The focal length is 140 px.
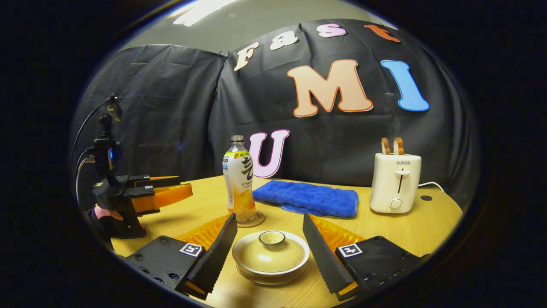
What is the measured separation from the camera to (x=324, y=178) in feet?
2.154

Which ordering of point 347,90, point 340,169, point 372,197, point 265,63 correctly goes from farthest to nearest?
1. point 265,63
2. point 340,169
3. point 347,90
4. point 372,197

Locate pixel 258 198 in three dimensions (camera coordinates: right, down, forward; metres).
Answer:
(-0.052, 0.152, 0.424)

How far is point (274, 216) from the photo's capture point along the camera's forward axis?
1.072ft

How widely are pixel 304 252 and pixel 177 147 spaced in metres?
1.009

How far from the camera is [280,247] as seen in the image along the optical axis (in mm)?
135

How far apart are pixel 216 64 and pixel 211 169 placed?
1076mm

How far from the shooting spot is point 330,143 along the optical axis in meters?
0.596

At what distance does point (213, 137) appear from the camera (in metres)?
0.970

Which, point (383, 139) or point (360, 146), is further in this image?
point (360, 146)

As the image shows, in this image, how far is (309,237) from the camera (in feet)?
0.372

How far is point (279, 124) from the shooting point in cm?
72.9

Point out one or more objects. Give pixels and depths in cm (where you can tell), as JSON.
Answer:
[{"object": "lidded teacup", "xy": [271, 256], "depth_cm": 12.2}, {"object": "toaster", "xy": [395, 183]}]

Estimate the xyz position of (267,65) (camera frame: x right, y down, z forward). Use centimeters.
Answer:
(-4.1, -66.9, 69.0)

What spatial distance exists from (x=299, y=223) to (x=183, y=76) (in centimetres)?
128.6

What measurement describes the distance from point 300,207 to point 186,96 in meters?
1.091

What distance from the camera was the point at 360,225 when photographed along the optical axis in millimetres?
236

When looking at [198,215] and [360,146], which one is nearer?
[198,215]
